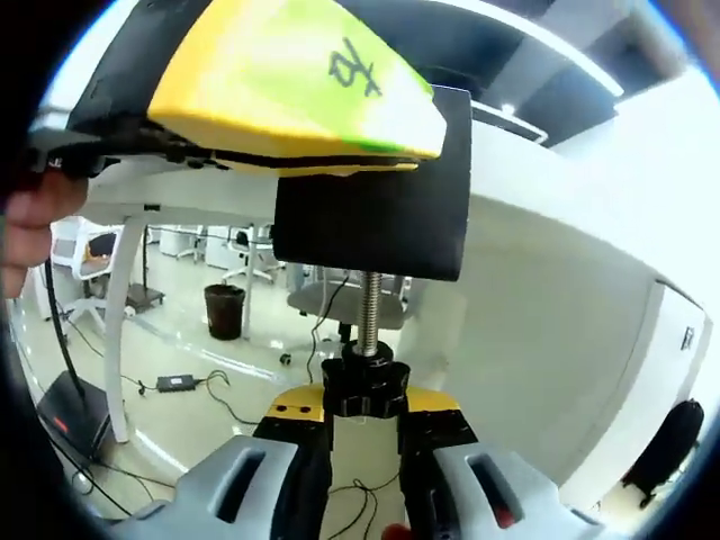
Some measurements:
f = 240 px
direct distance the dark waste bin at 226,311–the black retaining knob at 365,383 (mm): 1385
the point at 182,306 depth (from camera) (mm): 1407
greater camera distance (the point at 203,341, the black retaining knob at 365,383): point at 203,341
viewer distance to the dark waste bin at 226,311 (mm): 1182
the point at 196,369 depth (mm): 833
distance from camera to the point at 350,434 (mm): 731
